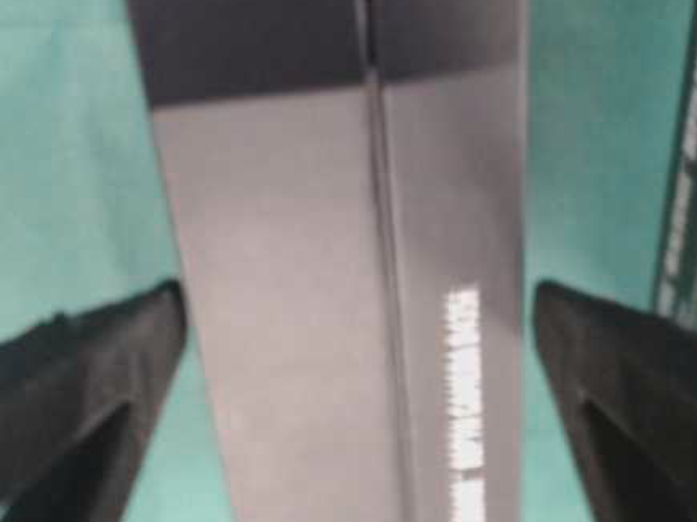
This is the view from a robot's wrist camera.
Operator: Which one's further back, the spot at pixel x=161, y=127 or the spot at pixel x=513, y=313?
Robot: the spot at pixel x=513, y=313
Operator: closer to camera: the spot at pixel x=678, y=407 or the spot at pixel x=359, y=242?
Robot: the spot at pixel x=678, y=407
Operator: How far away from the viewer does the black box located at x=342, y=258 sit, in centimeters?
Robot: approximately 15.6 cm
Operator: Depth to the spot at pixel x=398, y=26, please. Measure in centimeters.
Robot: approximately 13.7 cm
Operator: Is distance camera to the spot at pixel x=141, y=348 smaller than 30 cm? Return a boolean.
Robot: true
